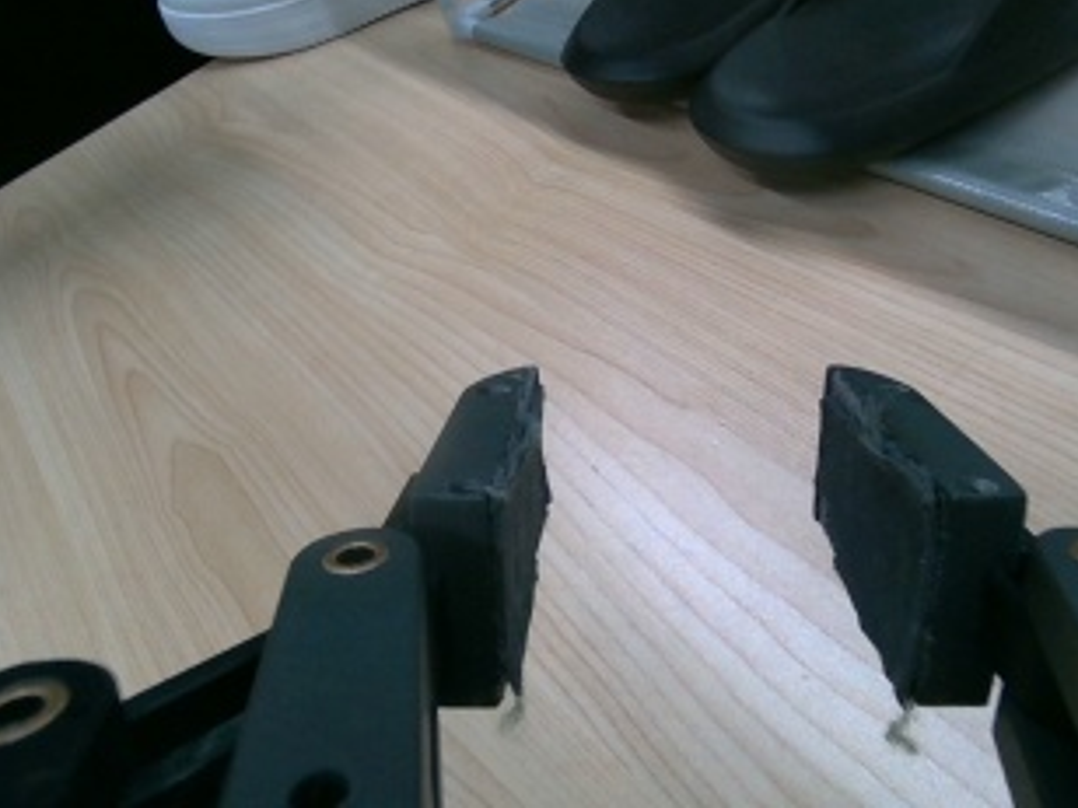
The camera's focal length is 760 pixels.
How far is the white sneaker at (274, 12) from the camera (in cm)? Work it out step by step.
Real span: about 15.1 cm
Opposite edges: (162, 12), (393, 12)
Span in the image = 393 - 162 = 231 px
Distance from the camera = focal length * real span / span in the image = 760 * 15.1 / 231 = 49.7 cm
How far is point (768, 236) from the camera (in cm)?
27.5
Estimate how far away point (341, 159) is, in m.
0.39
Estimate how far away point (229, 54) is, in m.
0.49
